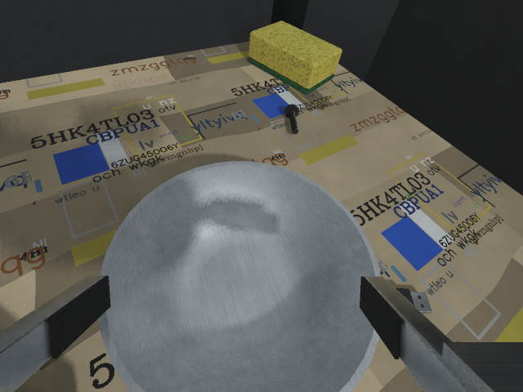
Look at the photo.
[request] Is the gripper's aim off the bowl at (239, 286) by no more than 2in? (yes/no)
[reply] Yes.
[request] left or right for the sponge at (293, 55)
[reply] right
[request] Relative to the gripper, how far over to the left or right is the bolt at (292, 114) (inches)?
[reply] 1.6 to the right
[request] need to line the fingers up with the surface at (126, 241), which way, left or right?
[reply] left
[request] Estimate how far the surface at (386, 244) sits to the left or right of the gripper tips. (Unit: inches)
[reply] 4.0 to the right
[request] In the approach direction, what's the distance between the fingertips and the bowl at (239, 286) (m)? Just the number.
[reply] 0.056
